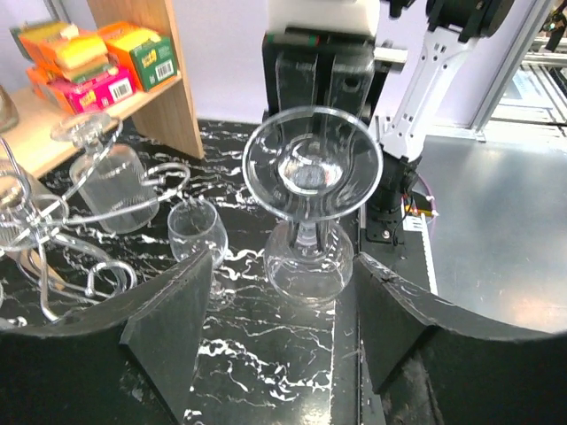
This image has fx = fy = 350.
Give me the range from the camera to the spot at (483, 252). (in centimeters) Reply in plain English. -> The depth is 63.9 cm.
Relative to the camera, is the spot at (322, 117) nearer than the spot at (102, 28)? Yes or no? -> Yes
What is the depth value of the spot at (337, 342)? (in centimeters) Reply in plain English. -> Depth: 53.9 cm.
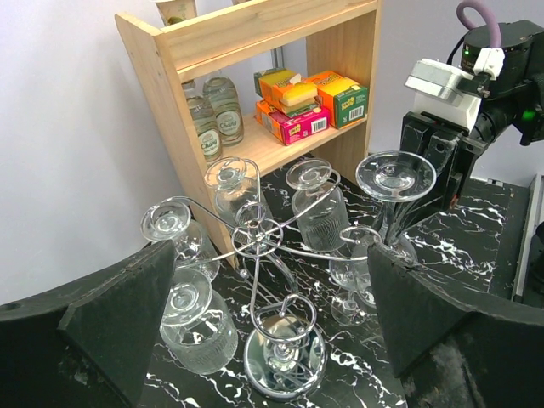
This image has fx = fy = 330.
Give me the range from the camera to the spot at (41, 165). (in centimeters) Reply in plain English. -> The depth is 54.9 cm.
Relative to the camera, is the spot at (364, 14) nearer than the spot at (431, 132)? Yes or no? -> No
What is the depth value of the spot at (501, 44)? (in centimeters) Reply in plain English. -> Depth: 29.8 cm.
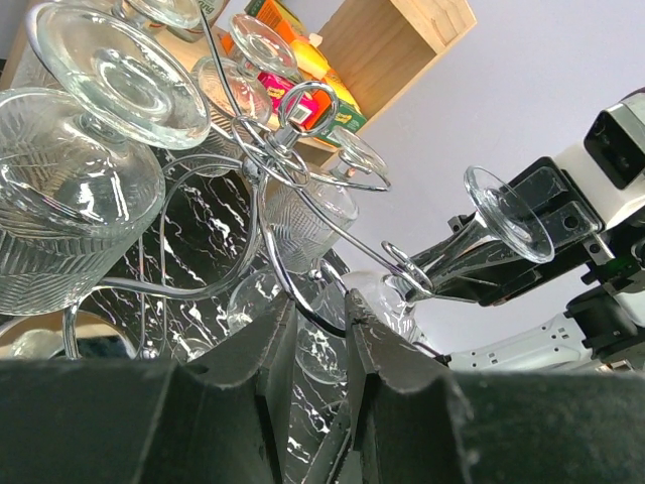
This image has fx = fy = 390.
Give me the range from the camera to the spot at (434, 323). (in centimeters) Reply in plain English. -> The depth is 95.6 cm.
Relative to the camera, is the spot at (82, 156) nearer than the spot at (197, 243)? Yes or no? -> Yes
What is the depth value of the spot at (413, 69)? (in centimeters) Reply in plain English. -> Depth: 59.0 cm.
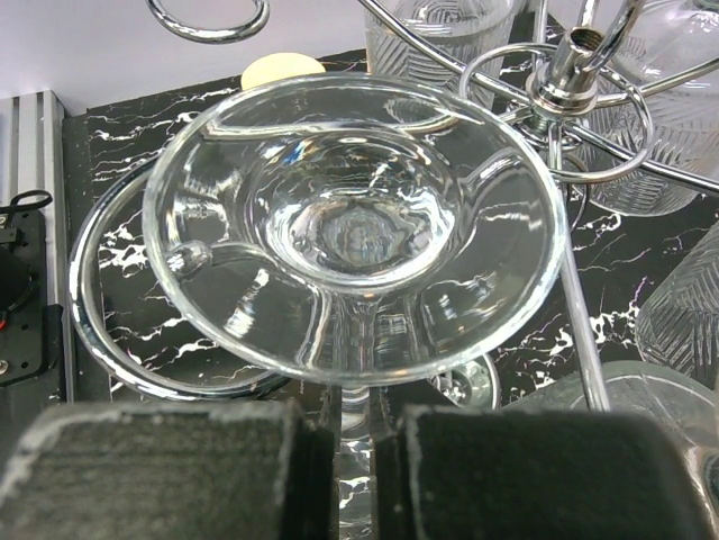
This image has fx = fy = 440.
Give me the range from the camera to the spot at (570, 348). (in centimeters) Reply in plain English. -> The depth is 42.8 cm.
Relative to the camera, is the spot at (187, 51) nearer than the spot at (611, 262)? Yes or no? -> No
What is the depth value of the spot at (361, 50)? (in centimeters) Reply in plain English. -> Depth: 64.4 cm.
